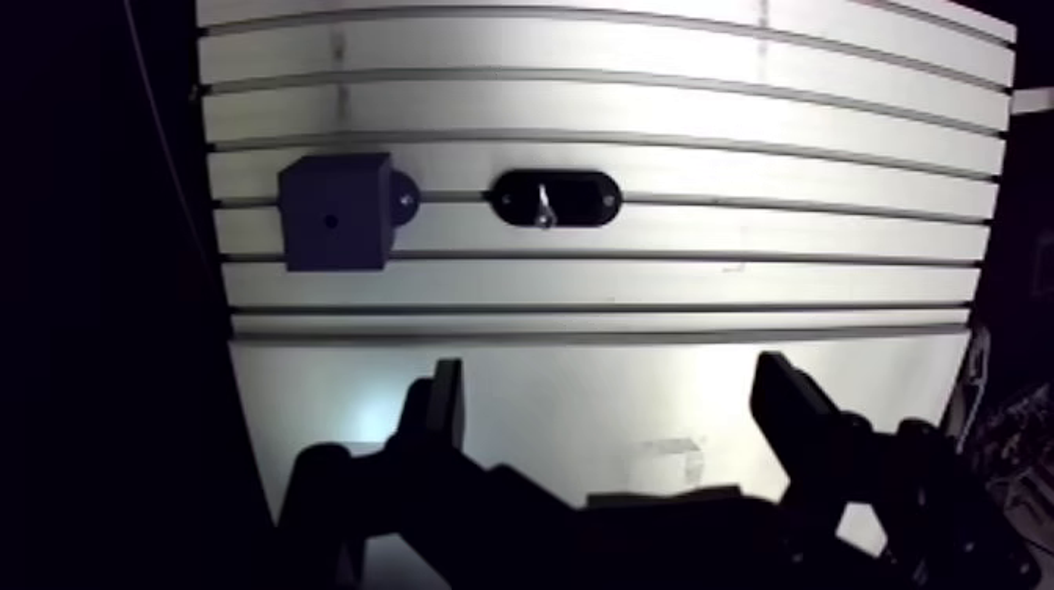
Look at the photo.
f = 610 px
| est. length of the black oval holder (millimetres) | 110 |
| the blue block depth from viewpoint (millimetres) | 414 |
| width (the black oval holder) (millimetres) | 45 |
